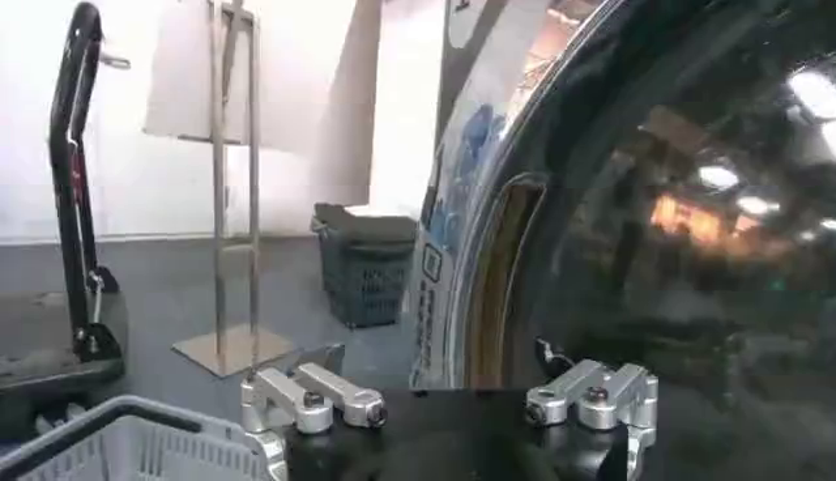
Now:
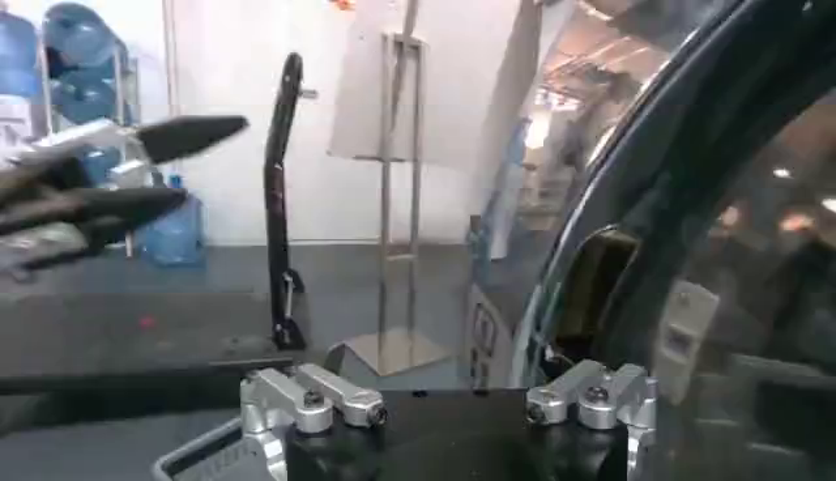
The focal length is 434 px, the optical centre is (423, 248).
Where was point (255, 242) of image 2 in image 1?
[45, 240]
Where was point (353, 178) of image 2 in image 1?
[177, 162]
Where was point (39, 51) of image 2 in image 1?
out of view
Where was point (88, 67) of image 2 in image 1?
out of view
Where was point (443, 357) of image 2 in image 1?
[290, 351]
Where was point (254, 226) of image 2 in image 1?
[42, 221]
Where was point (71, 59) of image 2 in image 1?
out of view
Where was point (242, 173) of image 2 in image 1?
[20, 151]
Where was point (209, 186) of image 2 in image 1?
out of view
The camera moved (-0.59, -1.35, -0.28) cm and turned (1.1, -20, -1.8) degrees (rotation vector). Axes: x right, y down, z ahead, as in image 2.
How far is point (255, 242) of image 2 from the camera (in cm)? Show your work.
Match in image 1: (45, 240)
Lens distortion: small
Without the rotation = (45, 240) rotated by (-1.1, 20, 1.8) degrees = (256, 242)
Disparity in x = 256 - 255 = 1 px, too small to triangulate
Depth ≈ 299.5 cm
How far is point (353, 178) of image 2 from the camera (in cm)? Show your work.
Match in image 1: (177, 162)
Lens distortion: small
Without the rotation = (177, 162) rotated by (-1.1, 20, 1.8) degrees = (353, 176)
Disparity in y = 176 - 178 = -2 px, too small to triangulate
Depth ≈ 316.3 cm
